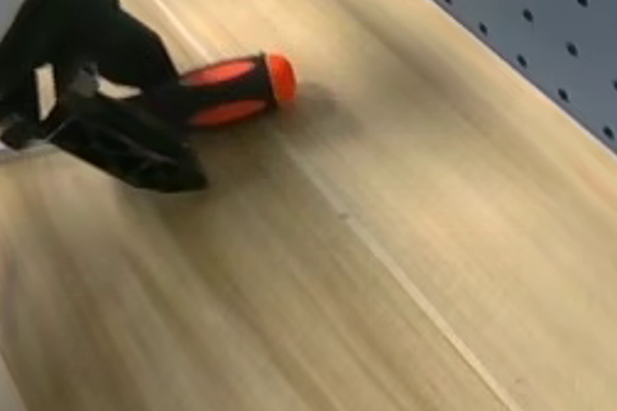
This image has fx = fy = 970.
The estimated width of the orange-handled screwdriver is 25 millimetres.
The longest side of the orange-handled screwdriver is approximately 60 millimetres.
